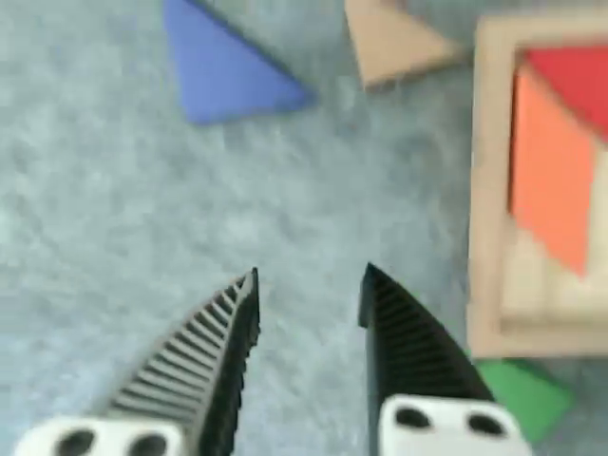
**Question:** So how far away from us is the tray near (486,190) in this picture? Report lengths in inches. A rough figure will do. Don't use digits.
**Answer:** Six inches.

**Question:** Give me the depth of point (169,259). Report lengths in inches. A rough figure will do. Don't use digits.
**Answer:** Seven inches.

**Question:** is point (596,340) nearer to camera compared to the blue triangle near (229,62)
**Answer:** No.

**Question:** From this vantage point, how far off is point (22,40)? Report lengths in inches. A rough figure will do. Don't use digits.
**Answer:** Seven inches.

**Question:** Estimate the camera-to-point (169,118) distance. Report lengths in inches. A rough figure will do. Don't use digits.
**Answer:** Seven inches.

